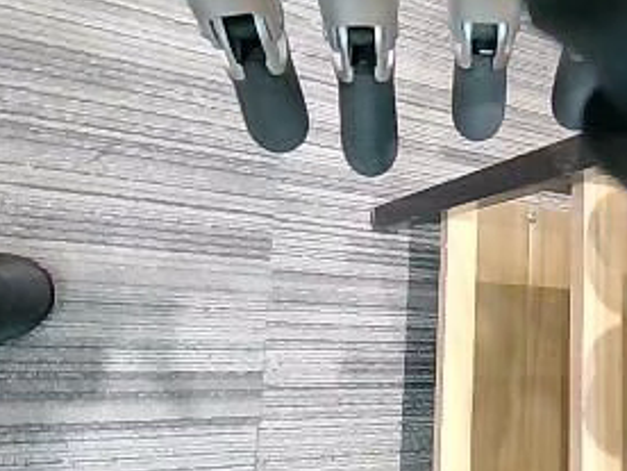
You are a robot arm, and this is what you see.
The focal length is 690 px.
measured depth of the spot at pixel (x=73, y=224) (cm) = 56.0
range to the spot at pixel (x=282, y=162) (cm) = 62.2
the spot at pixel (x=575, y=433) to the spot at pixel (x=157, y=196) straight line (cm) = 37.1
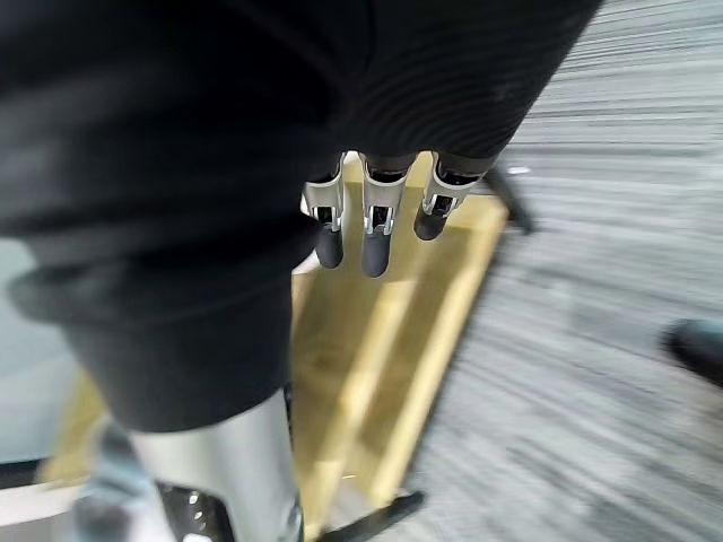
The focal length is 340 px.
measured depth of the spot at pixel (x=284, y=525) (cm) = 7.2
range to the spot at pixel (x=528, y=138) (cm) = 64.7
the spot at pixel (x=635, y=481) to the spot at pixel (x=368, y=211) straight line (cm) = 57.0
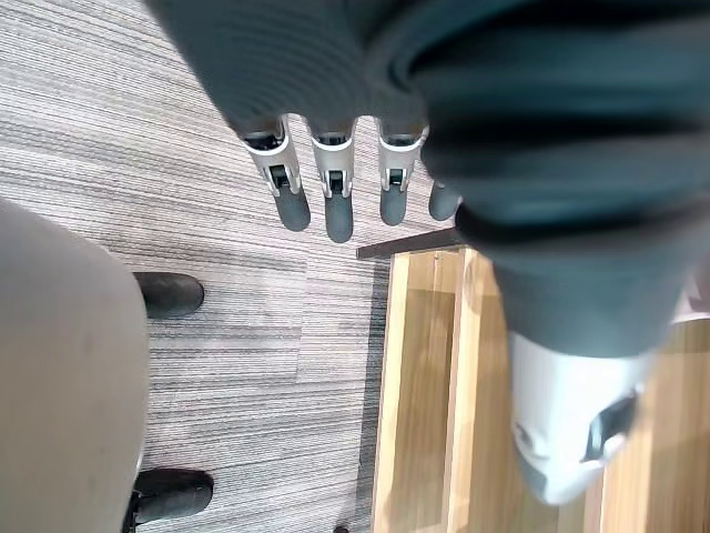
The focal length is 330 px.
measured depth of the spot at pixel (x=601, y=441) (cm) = 6.7
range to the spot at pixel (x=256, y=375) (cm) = 55.1
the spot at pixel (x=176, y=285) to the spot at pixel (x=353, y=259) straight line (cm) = 29.4
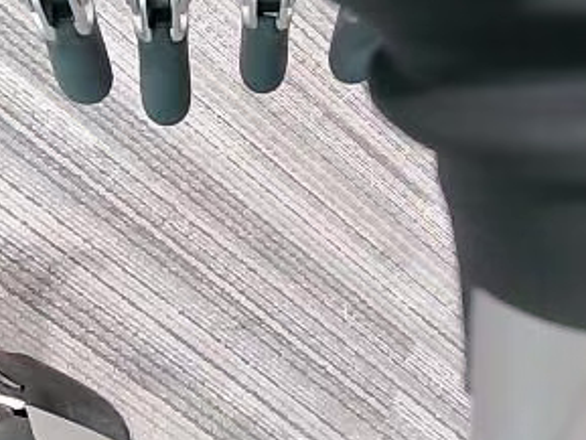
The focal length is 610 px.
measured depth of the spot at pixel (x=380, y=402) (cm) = 50.0
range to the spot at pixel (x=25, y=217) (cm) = 39.0
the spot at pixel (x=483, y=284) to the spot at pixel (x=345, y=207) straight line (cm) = 45.0
